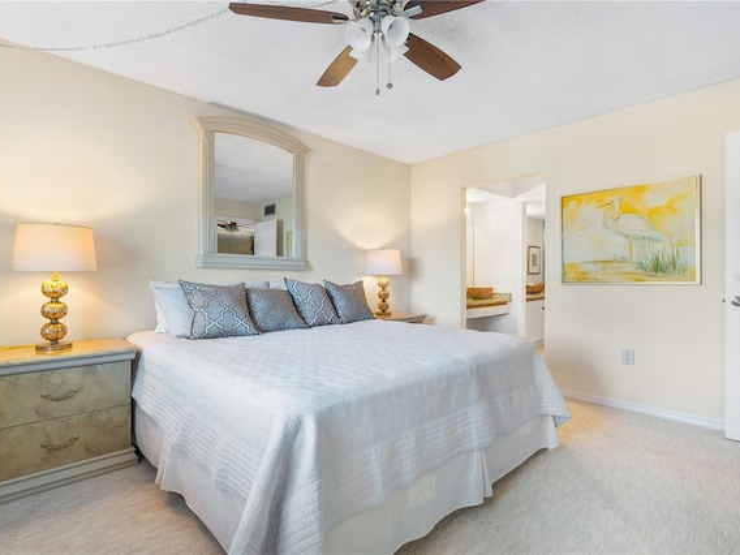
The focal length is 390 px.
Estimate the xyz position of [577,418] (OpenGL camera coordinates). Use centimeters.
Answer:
(158, -108, -300)

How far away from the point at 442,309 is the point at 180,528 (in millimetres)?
3363

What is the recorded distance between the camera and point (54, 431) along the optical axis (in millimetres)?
1960

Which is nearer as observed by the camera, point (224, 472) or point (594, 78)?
point (224, 472)

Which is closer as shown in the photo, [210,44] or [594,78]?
[210,44]

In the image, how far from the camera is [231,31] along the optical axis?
2178 mm

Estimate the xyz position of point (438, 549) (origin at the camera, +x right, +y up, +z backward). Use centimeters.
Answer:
(27, -108, -155)

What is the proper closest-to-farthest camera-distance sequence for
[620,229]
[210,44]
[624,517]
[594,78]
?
[624,517] → [210,44] → [594,78] → [620,229]

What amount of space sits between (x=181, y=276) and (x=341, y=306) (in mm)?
1261

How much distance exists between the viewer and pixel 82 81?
250 cm

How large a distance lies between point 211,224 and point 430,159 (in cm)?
267

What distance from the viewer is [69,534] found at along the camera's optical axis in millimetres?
1605

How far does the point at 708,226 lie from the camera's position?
2860 millimetres

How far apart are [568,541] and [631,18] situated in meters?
2.55

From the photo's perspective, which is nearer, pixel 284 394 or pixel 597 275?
pixel 284 394

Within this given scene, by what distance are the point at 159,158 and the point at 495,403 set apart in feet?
9.12

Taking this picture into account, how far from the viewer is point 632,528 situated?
1693mm

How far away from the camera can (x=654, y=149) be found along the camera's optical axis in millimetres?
3067

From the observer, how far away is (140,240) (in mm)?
2737

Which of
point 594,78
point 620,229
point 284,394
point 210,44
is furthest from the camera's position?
point 620,229

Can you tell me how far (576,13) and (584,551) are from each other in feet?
8.20

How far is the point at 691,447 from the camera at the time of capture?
2.50 meters

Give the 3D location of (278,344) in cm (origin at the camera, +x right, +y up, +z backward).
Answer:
(-52, -38, -220)
